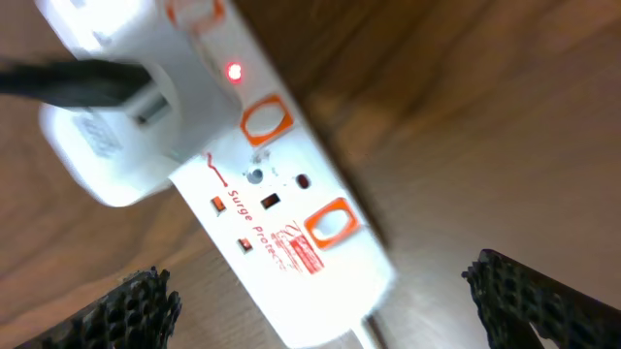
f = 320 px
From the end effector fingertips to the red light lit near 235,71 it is nine centimetres.
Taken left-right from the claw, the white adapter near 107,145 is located seven centimetres to the left.
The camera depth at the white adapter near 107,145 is eleven centimetres.
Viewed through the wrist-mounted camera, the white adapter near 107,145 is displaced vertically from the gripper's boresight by three centimetres up.
